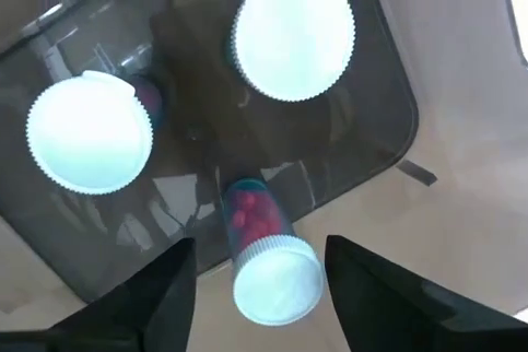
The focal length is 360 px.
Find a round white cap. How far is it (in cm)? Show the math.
Location: (294, 34)
Opposite edges: (233, 50), (352, 50)
Span in the image = 352 − 233 = 119 px
Real span ≈ 2.7 cm
Distance = focal length × real span / span in the image = 360 × 2.7 / 119 = 8.2 cm
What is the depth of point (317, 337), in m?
0.189
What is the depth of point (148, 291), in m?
0.070
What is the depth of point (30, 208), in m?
0.152
